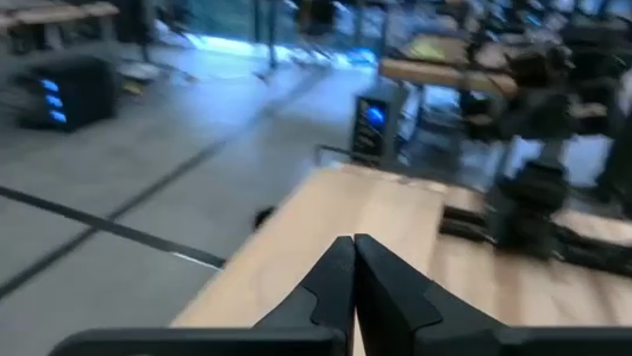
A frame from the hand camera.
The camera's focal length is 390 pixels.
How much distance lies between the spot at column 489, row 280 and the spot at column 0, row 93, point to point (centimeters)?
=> 359.4 cm
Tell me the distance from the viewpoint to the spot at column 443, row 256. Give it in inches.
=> 25.9 in
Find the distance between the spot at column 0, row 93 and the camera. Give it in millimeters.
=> 2891 mm
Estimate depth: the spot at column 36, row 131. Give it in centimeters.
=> 301.7 cm
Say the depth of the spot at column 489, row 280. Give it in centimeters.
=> 61.0 cm
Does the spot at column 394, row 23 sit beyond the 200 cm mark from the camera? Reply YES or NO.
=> YES
